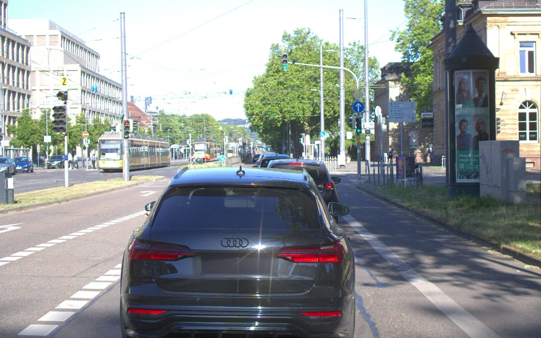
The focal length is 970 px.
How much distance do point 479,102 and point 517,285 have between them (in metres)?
18.1

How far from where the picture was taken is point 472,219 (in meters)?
20.6

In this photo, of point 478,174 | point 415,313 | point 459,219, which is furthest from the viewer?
point 478,174

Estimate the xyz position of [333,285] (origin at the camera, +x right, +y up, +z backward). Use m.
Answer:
(0.46, -0.85, -6.89)

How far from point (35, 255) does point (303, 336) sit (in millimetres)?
8639

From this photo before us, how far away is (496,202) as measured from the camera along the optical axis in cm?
2407

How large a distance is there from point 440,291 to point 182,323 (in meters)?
5.00

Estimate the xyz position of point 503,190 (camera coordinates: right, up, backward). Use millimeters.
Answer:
(6225, -648, -25587)

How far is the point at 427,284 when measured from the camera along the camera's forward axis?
1194cm

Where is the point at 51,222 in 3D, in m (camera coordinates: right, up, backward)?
(-4.72, -1.24, -20.95)

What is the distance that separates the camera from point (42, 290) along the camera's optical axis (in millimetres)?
10836

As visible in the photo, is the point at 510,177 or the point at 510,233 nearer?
the point at 510,233

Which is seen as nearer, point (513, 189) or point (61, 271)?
point (61, 271)

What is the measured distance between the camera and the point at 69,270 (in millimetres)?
12764

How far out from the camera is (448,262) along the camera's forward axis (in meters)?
14.3

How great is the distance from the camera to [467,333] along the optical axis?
8.58 m

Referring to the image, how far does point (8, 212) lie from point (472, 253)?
1236 centimetres

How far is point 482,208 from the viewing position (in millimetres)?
23959

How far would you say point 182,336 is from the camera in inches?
268

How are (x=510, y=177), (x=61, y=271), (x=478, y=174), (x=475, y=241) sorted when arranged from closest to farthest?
(x=61, y=271)
(x=475, y=241)
(x=510, y=177)
(x=478, y=174)

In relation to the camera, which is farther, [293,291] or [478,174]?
[478,174]

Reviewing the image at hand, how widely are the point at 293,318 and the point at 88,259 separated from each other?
7.78 metres

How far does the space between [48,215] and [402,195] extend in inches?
495
